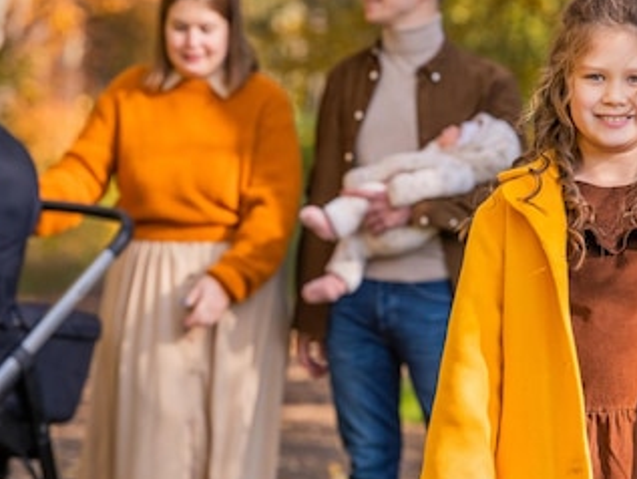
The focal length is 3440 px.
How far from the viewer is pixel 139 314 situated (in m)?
10.4

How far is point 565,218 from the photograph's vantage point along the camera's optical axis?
643cm

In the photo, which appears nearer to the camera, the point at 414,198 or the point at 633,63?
the point at 633,63

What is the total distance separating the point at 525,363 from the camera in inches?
253

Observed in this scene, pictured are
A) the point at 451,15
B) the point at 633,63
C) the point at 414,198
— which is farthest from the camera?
the point at 451,15

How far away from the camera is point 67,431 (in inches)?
760

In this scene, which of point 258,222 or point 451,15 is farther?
point 451,15

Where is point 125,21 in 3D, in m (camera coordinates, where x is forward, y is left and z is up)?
(52.42, 2.94, 3.32)

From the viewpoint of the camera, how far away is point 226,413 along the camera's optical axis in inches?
408

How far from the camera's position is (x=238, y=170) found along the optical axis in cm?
1038

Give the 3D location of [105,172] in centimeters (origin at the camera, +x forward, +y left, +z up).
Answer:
(1066, 66, 21)

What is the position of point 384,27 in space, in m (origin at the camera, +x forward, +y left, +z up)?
(10.17, -0.20, 0.63)

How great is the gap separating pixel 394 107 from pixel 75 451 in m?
8.17

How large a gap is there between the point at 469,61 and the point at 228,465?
56.9 inches

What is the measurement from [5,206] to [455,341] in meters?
3.14

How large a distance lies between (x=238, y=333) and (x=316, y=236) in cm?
51

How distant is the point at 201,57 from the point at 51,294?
20501 millimetres

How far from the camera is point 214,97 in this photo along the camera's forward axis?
1049 cm

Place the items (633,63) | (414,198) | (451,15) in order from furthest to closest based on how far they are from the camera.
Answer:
1. (451,15)
2. (414,198)
3. (633,63)

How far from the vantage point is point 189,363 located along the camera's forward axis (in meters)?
10.4

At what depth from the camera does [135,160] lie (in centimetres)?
1045

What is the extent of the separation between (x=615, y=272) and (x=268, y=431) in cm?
412

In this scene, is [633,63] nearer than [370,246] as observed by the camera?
Yes
